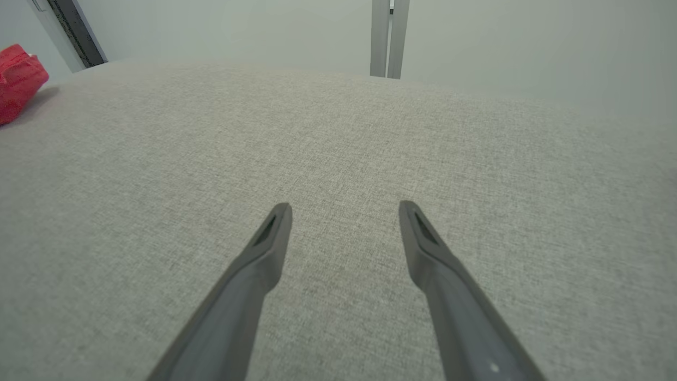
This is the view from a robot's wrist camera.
Estimate how far from the lens the surface at 243,342 is.

0.064 metres.

How far is the surface at 63,95 to the surface at 152,169?

0.293 metres.

Measured from the camera, is the surface at 237,275 farther than the surface at 150,276? (Y/N)

N.

What depth would a depth sensor at the camera report for the surface at 152,169?

0.187 metres.

